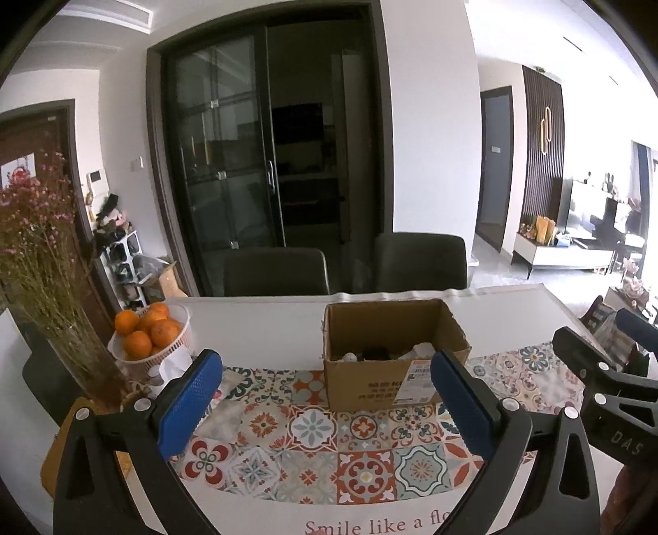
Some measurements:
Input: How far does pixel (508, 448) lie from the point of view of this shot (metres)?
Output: 0.046m
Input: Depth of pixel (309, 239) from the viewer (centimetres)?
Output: 320.8cm
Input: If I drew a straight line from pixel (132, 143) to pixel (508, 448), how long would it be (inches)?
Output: 84.2in
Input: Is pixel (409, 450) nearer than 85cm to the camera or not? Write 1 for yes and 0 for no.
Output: 1
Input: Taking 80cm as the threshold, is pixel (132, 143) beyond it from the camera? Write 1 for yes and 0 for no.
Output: 1
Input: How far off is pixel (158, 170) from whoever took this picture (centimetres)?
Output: 134.2cm
